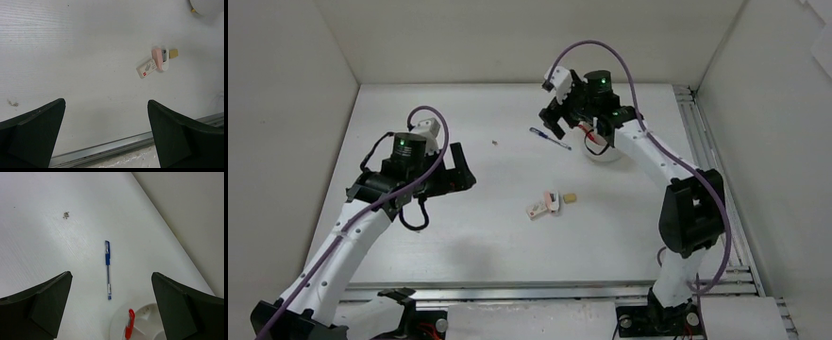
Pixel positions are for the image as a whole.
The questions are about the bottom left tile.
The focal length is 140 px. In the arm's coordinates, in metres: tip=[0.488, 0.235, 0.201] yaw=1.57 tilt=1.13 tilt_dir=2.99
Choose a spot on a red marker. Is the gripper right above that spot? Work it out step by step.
Red marker: at (129, 324)
Spot straight below the gripper: (86, 283)
Gap right in the picture ≈ 0.065 m
Gap up in the picture ≈ -0.074 m
Picture right, in the arm's axes = (cos(yaw), sin(yaw)) = (cos(1.57), sin(1.57)) = (0.001, 1.000)
Picture up, in the arm's axes = (-sin(yaw), cos(yaw)) = (-1.000, 0.001)
Move = gap right × picture right + gap up × picture up = 0.065 × (0.001, 1.000) + (-0.074) × (-1.000, 0.001) = (0.074, 0.065) m
Target = tip + move = (0.488, 0.235) + (0.074, 0.065) = (0.562, 0.300) m
Distance to move = √(0.074² + 0.065²) = 0.098 m
Lined up (within 0.02 m)? 0.098 ≥ 0.02, so no
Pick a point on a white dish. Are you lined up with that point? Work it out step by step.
White dish: at (117, 325)
Spot straight below the gripper: (86, 283)
Gap right in the picture ≈ 0.077 m
Gap up in the picture ≈ -0.098 m
Picture right, in the arm's axes = (cos(yaw), sin(yaw)) = (cos(1.57), sin(1.57)) = (0.001, 1.000)
Picture up, in the arm's axes = (-sin(yaw), cos(yaw)) = (-1.000, 0.001)
Move = gap right × picture right + gap up × picture up = 0.077 × (0.001, 1.000) + (-0.098) × (-1.000, 0.001) = (0.098, 0.077) m
Target = tip + move = (0.488, 0.235) + (0.098, 0.077) = (0.586, 0.312) m
Distance to move = √(0.098² + 0.077²) = 0.125 m
Lined up (within 0.02 m)? 0.125 ≥ 0.02, so no
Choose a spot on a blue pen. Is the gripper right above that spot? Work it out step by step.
Blue pen: at (107, 259)
Spot straight below the gripper: (86, 283)
Gap right in the picture ≈ 0.050 m
Gap up in the picture ≈ 0.062 m
Picture right, in the arm's axes = (cos(yaw), sin(yaw)) = (cos(1.57), sin(1.57)) = (0.001, 1.000)
Picture up, in the arm's axes = (-sin(yaw), cos(yaw)) = (-1.000, 0.001)
Move = gap right × picture right + gap up × picture up = 0.050 × (0.001, 1.000) + 0.062 × (-1.000, 0.001) = (-0.062, 0.050) m
Target = tip + move = (0.488, 0.235) + (-0.062, 0.050) = (0.426, 0.285) m
Distance to move = √((-0.062)² + 0.050²) = 0.080 m
Lined up (within 0.02 m)? 0.080 ≥ 0.02, so no
